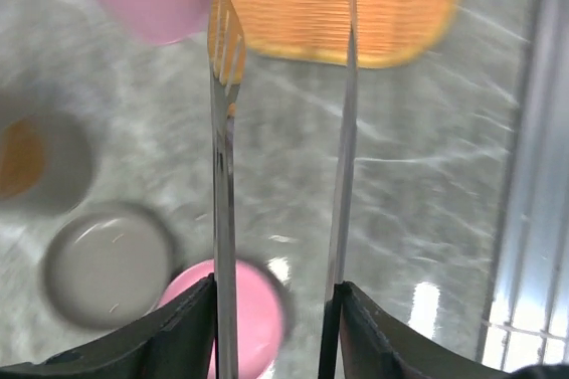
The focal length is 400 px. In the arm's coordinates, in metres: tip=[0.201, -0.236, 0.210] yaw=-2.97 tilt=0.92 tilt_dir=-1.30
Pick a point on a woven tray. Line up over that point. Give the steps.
Woven tray: at (294, 28)
Spot straight below the gripper: (320, 269)
Error right in the image: about -0.021 m
Error up in the image: about 0.205 m
Image right, in the arm's axes = (cos(yaw), sin(yaw)) = (cos(-2.97), sin(-2.97)) = (-0.985, -0.171)
Image up, in the arm's axes = (-sin(yaw), cos(yaw)) = (0.171, -0.985)
Move = error right * image right + error up * image up = -0.021 * (-0.985, -0.171) + 0.205 * (0.171, -0.985) = (0.056, -0.198) m
Target = tip + move = (0.201, -0.236) + (0.056, -0.198) = (0.257, -0.434) m
Length of the move = sqrt(0.056^2 + (-0.198)^2) = 0.206 m
Lined up already (within 0.02 m)? 0.206 >= 0.02, so no
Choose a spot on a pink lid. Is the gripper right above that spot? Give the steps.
Pink lid: at (260, 315)
Spot straight below the gripper: (320, 269)
Error right in the image: about -0.052 m
Error up in the image: about -0.040 m
Image right, in the arm's axes = (cos(yaw), sin(yaw)) = (cos(-2.97), sin(-2.97)) = (-0.985, -0.171)
Image up, in the arm's axes = (-sin(yaw), cos(yaw)) = (0.171, -0.985)
Move = error right * image right + error up * image up = -0.052 * (-0.985, -0.171) + (-0.040) * (0.171, -0.985) = (0.044, 0.048) m
Target = tip + move = (0.201, -0.236) + (0.044, 0.048) = (0.245, -0.188) m
Length of the move = sqrt(0.044^2 + 0.048^2) = 0.065 m
Lined up (within 0.02 m)? 0.065 >= 0.02, so no
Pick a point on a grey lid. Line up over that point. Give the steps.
Grey lid: at (109, 259)
Spot straight below the gripper: (320, 269)
Error right in the image: about -0.194 m
Error up in the image: about 0.006 m
Image right, in the arm's axes = (cos(yaw), sin(yaw)) = (cos(-2.97), sin(-2.97)) = (-0.985, -0.171)
Image up, in the arm's axes = (-sin(yaw), cos(yaw)) = (0.171, -0.985)
Move = error right * image right + error up * image up = -0.194 * (-0.985, -0.171) + 0.006 * (0.171, -0.985) = (0.192, 0.027) m
Target = tip + move = (0.201, -0.236) + (0.192, 0.027) = (0.393, -0.209) m
Length of the move = sqrt(0.192^2 + 0.027^2) = 0.194 m
Lined up already (within 0.02 m)? 0.194 >= 0.02, so no
